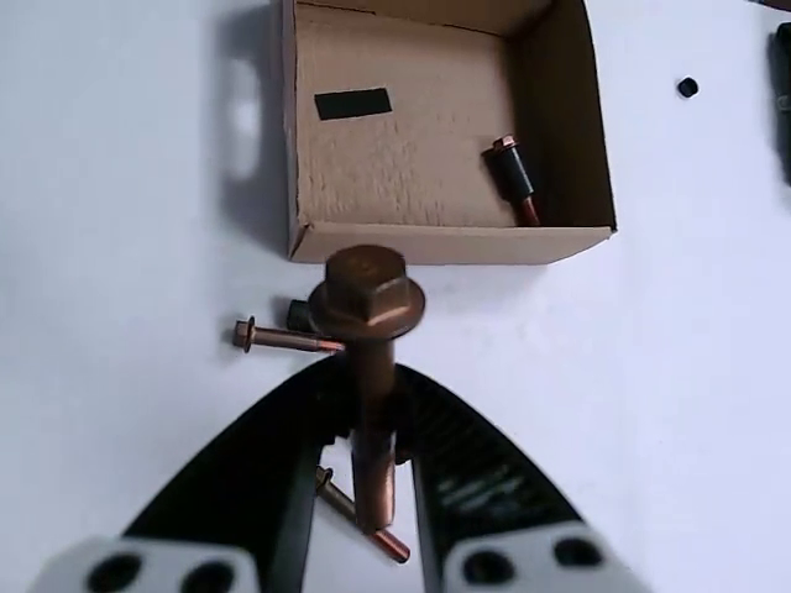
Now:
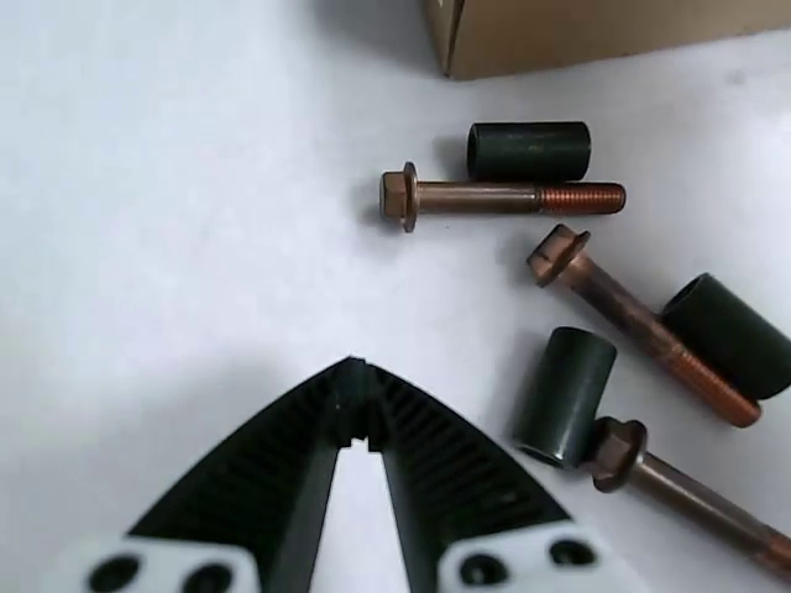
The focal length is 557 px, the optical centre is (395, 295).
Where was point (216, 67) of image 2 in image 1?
[153, 227]
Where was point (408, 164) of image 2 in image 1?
[251, 318]
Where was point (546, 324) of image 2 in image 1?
hidden
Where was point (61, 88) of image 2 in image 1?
[51, 222]
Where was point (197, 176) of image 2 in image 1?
[129, 296]
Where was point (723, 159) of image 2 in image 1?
[425, 336]
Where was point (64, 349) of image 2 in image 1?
[35, 388]
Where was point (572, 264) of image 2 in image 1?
hidden
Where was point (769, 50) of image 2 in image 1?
[471, 275]
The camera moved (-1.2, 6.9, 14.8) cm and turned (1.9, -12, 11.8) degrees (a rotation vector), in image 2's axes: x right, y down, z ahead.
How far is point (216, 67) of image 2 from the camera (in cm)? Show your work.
Match in image 1: (153, 227)
Lens distortion: small
Without the rotation = (153, 227) rotated by (-1.9, 12, -11.8) degrees = (275, 285)
Shift in y = 285 - 67 = 218 px
Pixels from centre = 285 - 295 = -10 px
Depth = (focal length * move down - pixels from centre * move ahead) / shift = (557 * 6.9 - (-10) * 14.8) / 218 = (3843.3 - (-148)) / 218 = 3991.3 / 218 = 18.3 cm
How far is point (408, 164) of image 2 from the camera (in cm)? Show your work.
Match in image 1: (251, 318)
Lens distortion: small
Without the rotation = (251, 318) rotated by (-1.9, 12, -11.8) degrees = (379, 352)
Shift in y = 352 - 164 = 188 px
Pixels from centre = 352 - 295 = 57 px
Depth = (focal length * move down - pixels from centre * move ahead) / shift = (557 * 6.9 - 57 * 14.8) / 188 = (3843.3 - 843.6) / 188 = 2999.7 / 188 = 16.0 cm
